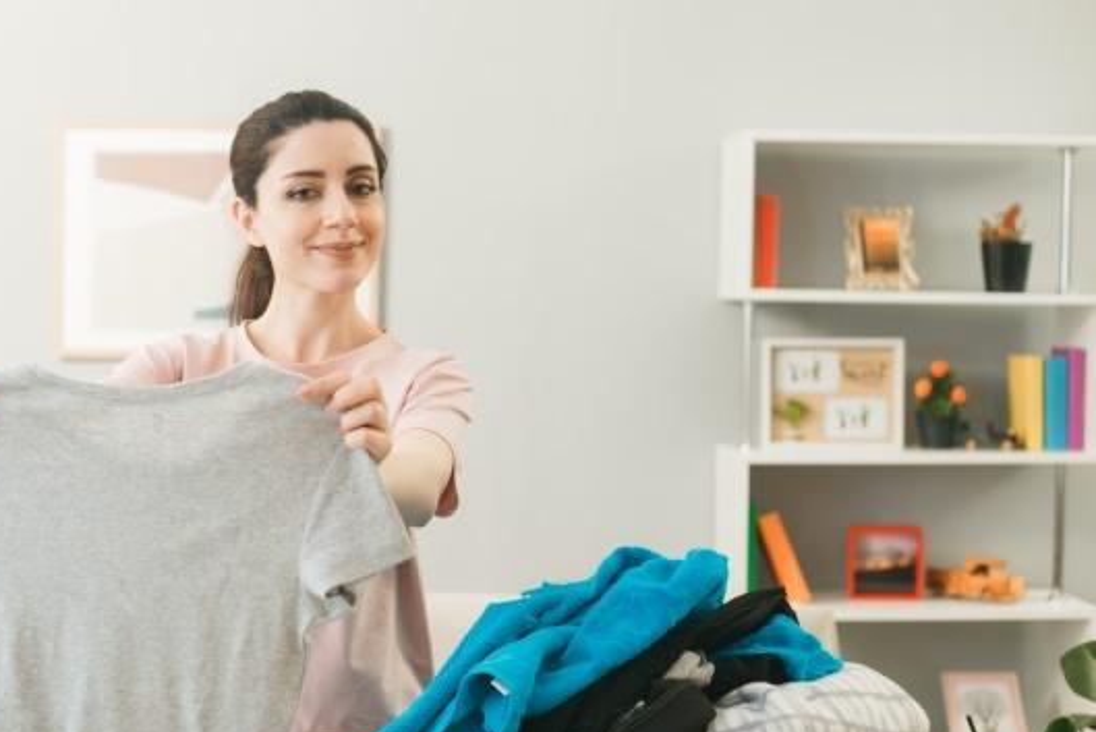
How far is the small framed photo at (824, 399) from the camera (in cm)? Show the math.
Opposite edges: (761, 390), (905, 390)
Real span ≈ 31.1 cm
Span in the image = 905 - 761 = 144 px
Focal length ≈ 1980 px
Distance from the camera = focal length * real span / span in the image = 1980 * 31.1 / 144 = 427.6 cm
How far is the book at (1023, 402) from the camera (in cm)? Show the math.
Opposite edges: (1025, 353), (1024, 450)
Real span ≈ 20.8 cm
Span in the image = sqrt((1025 - 1024)^2 + (450 - 353)^2) = 97 px
Distance from the camera = focal length * real span / span in the image = 1980 * 20.8 / 97 = 424.6 cm
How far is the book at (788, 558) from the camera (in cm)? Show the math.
Opposite edges: (764, 512), (800, 605)
Real span ≈ 21.3 cm
Span in the image = sqrt((800 - 764)^2 + (605 - 512)^2) = 100 px
Distance from the camera = focal length * real span / span in the image = 1980 * 21.3 / 100 = 421.7 cm
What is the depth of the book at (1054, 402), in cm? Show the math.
Opposite edges: (1056, 352), (1056, 451)
Real span ≈ 21.1 cm
Span in the image = 451 - 352 = 99 px
Distance from the camera = focal length * real span / span in the image = 1980 * 21.1 / 99 = 422.0 cm
